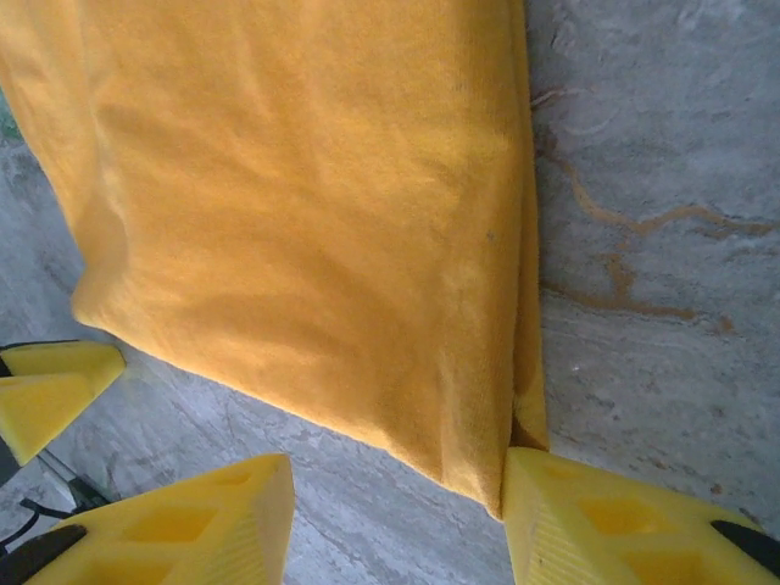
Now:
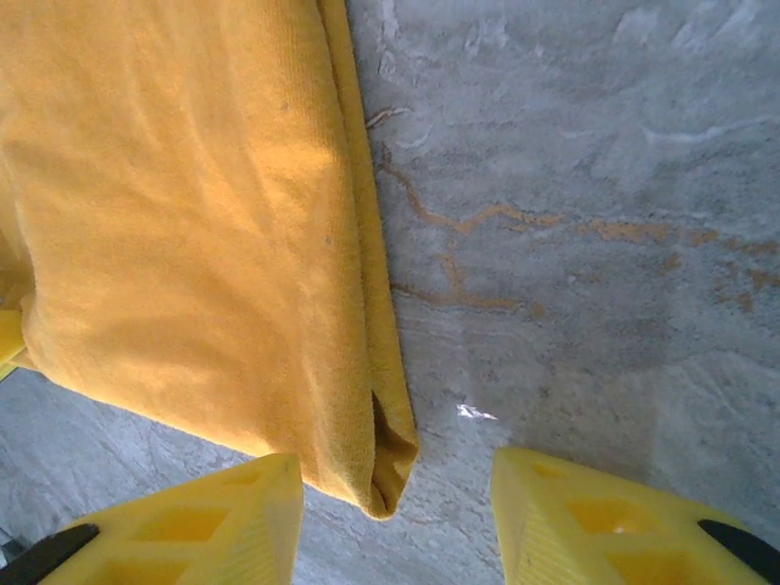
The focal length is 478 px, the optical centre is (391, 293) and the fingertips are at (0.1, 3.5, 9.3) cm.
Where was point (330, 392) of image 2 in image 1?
[470, 393]
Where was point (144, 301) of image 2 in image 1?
[245, 278]
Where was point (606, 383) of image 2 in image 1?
out of view
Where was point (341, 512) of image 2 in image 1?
[443, 499]
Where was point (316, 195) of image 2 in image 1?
[478, 184]
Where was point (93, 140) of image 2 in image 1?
[194, 108]
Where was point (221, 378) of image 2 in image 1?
[332, 363]
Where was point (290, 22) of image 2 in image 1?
out of view
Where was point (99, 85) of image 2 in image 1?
[204, 48]
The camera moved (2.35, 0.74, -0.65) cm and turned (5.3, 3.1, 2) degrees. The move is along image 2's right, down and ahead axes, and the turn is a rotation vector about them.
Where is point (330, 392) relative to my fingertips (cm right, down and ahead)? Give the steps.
Match in image 1: (470, 393)
Lens distortion: small
With the camera's turn undone = (470, 393) rotated by (-5.3, -3.1, -2) degrees = (449, 437)
Parallax in x = 449 - 330 = 119 px
Pixels from centre = 449 - 391 = 58 px
Depth = (focal length * move right - pixels from centre * move ahead) / parallax = (478 * 2.35 - 58 * (-0.65)) / 119 = (1123.3 - (-37.7)) / 119 = 1161 / 119 = 9.8 cm
Right of the camera = (x - centre x) * depth / focal length = (330 - 391) * 9.8 / 478 = -1.3 cm
Down from the camera = (y - centre y) * depth / focal length = (392 - 293) * 9.8 / 478 = 2.0 cm
From the fingertips = (right, down, depth) - fingertips = (-1.3, 2.0, 9.8) - (0.1, 3.5, 9.3) = (-1.4, -1.5, 0.5) cm
Would the fingertips close on that exact spot? maybe
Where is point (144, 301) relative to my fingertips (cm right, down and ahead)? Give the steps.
Match in image 1: (245, 278)
Lens distortion: small
With the camera's turn undone = (245, 278) rotated by (-5.3, -3.1, -2) degrees = (216, 328)
Parallax in x = 216 - 144 = 72 px
Pixels from centre = 216 - 391 = -175 px
Depth = (focal length * move right - pixels from centre * move ahead) / parallax = (478 * 2.35 - (-175) * (-0.65)) / 72 = (1123.3 - 113.75) / 72 = 1009.55 / 72 = 14.0 cm
Right of the camera = (x - centre x) * depth / focal length = (144 - 391) * 14.0 / 478 = -7.2 cm
Down from the camera = (y - centre y) * depth / focal length = (301 - 293) * 14.0 / 478 = 0.2 cm
From the fingertips = (right, down, depth) - fingertips = (-7.2, 0.2, 14.0) - (0.1, 3.5, 9.3) = (-7.3, -3.3, 4.7) cm
Would the fingertips close on that exact spot? no
